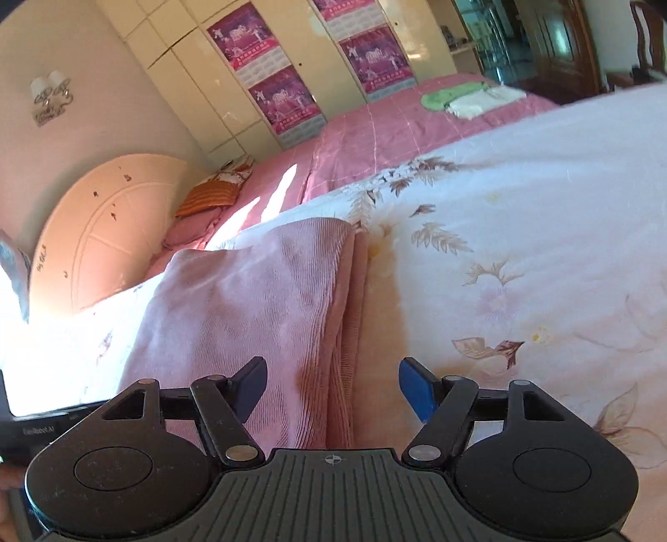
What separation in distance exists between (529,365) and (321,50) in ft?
7.628

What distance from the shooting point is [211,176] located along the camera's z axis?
1.721m

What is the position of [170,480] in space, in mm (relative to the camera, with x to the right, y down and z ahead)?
(-31, 36, 45)

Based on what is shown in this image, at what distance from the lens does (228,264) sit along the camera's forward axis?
29.4 cm

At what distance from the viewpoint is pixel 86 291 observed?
105.6 cm

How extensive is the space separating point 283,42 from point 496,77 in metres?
2.205

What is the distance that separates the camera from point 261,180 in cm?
163.0

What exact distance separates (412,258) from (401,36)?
225.1 cm

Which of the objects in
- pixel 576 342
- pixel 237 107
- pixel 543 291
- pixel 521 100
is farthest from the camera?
pixel 237 107

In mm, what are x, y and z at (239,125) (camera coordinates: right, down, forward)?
(-734, -1264, 2102)

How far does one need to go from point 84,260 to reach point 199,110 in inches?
61.21

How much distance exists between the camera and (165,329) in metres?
0.253

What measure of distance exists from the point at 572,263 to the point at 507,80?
3.519 meters

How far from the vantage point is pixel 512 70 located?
2507 millimetres

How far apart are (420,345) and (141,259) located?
5.365 ft

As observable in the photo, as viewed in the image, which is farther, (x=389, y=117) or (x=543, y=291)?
(x=389, y=117)

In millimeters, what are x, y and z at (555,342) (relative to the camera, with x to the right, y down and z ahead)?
(114, 28, 129)

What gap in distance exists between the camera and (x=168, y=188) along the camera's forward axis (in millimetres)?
1711

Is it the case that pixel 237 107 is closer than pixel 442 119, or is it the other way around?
pixel 442 119

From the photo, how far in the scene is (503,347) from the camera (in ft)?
0.477

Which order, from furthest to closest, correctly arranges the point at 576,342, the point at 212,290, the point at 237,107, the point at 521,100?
the point at 237,107
the point at 521,100
the point at 212,290
the point at 576,342

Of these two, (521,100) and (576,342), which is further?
(521,100)

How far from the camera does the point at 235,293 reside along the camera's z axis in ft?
0.829
